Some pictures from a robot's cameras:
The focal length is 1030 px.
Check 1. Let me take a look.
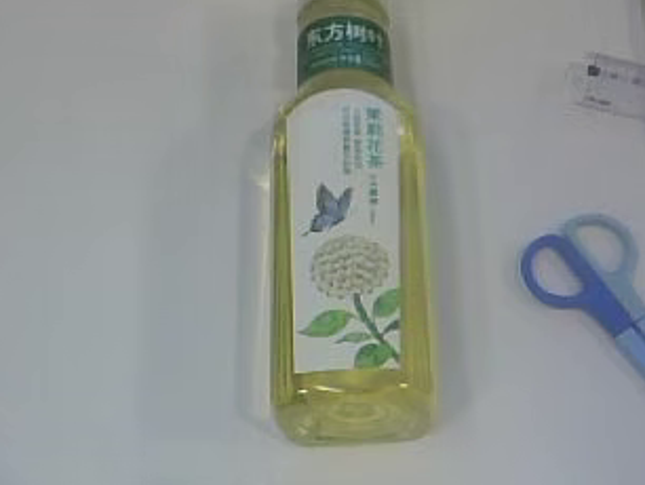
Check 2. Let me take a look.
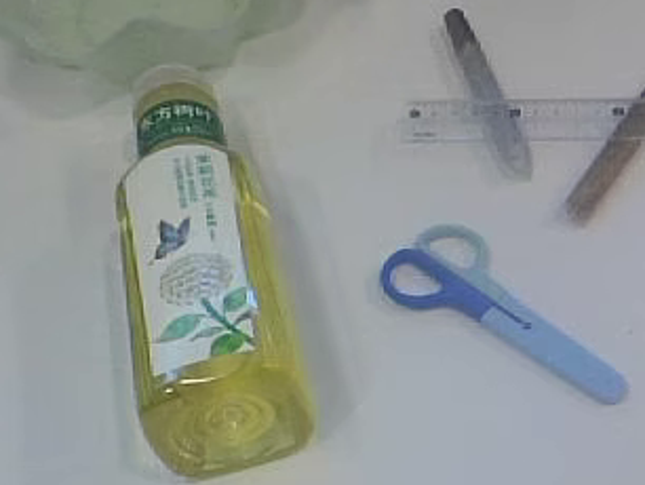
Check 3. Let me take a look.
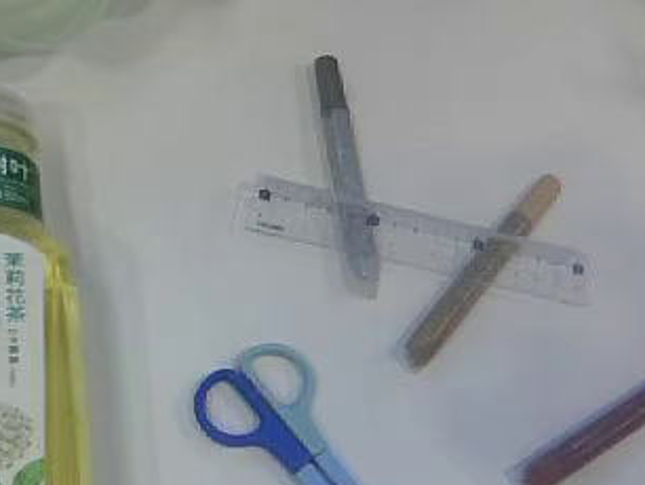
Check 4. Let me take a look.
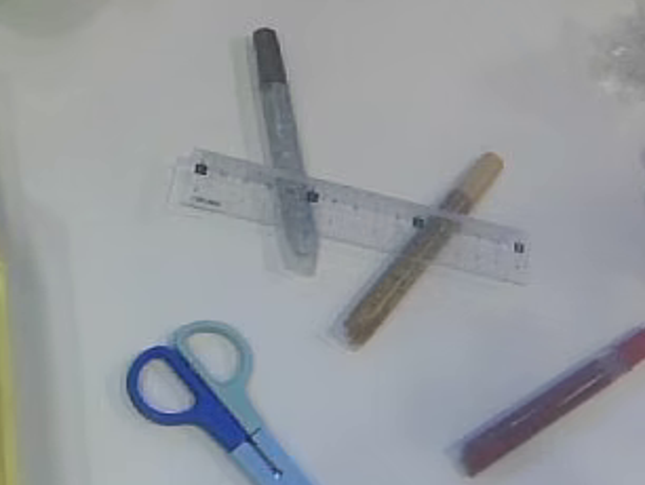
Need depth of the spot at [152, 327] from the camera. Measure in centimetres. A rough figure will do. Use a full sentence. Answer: The estimated depth of the spot at [152, 327] from the camera is 44cm.
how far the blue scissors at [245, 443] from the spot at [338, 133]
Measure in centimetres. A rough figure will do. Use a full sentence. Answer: From the blue scissors at [245, 443] to the spot at [338, 133] it is 17cm.
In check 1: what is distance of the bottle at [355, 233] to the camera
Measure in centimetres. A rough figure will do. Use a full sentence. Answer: The distance from the camera to the bottle at [355, 233] is 38cm.
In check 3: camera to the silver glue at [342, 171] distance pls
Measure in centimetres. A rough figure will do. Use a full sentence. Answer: The silver glue at [342, 171] lies at roughly 49cm from the camera.
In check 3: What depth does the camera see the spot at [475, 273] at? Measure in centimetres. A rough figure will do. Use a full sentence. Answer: The z-distance from the camera to the spot at [475, 273] is 47cm.
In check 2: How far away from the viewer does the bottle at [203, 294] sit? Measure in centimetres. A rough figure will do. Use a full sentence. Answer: The estimated depth of the bottle at [203, 294] from the camera is 39cm.
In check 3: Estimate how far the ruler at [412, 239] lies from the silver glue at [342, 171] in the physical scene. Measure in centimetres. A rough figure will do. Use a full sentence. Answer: The segment joining the silver glue at [342, 171] and the ruler at [412, 239] has a length of 5cm.
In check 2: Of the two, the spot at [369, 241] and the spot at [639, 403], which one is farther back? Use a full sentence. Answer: Looking at the spot at [369, 241] and the spot at [639, 403], the one further back is the spot at [369, 241].
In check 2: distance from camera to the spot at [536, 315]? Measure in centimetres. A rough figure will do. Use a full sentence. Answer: Relative to the camera, the spot at [536, 315] sits at a depth of 44cm.
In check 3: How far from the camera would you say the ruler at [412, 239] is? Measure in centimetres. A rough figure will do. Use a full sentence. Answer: The ruler at [412, 239] appears at a camera distance of 48cm.
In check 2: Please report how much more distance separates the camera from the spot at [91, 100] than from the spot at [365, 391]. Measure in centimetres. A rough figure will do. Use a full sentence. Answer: Compared with the spot at [365, 391], the spot at [91, 100] is farther from the lens by 16cm.
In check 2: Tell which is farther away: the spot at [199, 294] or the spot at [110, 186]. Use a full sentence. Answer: Checking the spot at [199, 294] against the spot at [110, 186], the farther from the camera turns out to be the spot at [110, 186].
